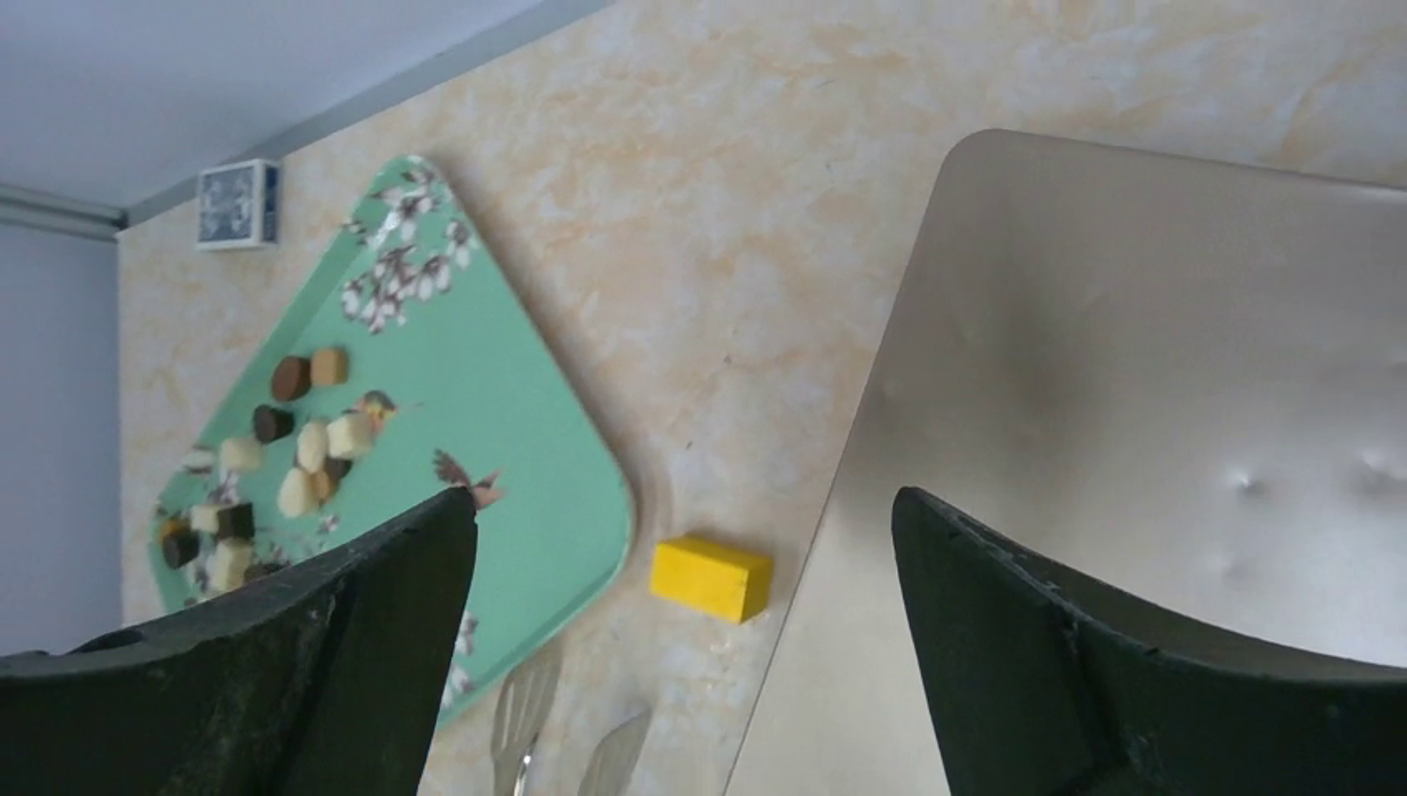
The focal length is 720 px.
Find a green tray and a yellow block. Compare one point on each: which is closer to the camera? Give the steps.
Green tray: pixel (407, 299), depth ~ 46.3 cm
Yellow block: pixel (710, 576), depth ~ 32.2 cm
Depths: 32.2 < 46.3
Answer: yellow block
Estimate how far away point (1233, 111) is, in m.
0.25
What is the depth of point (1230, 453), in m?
0.19
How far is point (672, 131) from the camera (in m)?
0.37
